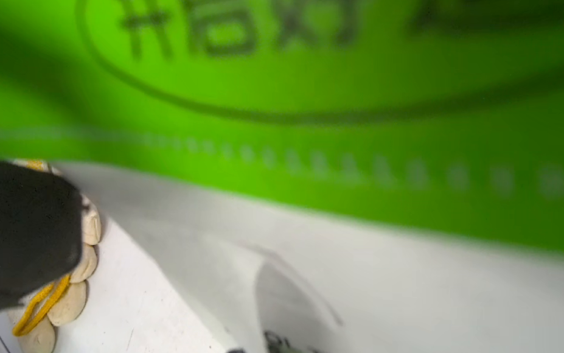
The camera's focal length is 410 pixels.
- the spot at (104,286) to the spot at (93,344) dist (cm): 4.5
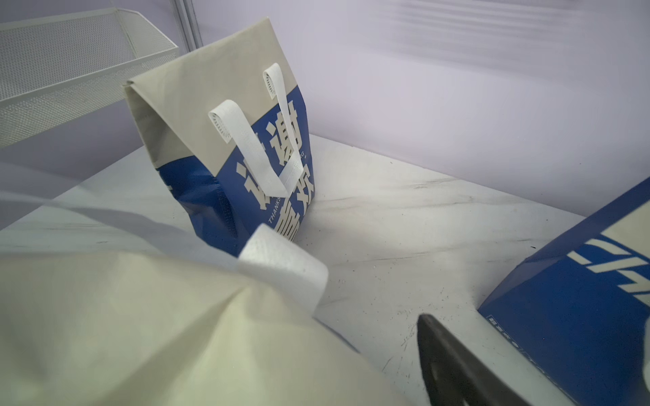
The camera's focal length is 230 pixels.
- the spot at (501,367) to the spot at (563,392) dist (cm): 5.9
